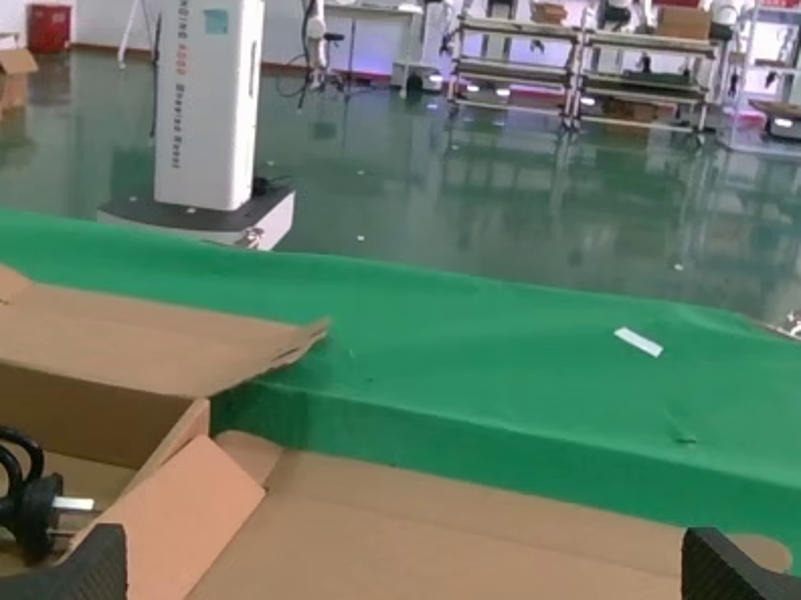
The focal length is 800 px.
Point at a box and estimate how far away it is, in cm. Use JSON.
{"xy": [678, 21], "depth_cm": 580.9}
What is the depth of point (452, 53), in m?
6.092
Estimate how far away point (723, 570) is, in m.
0.135
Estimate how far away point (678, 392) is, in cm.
58.4
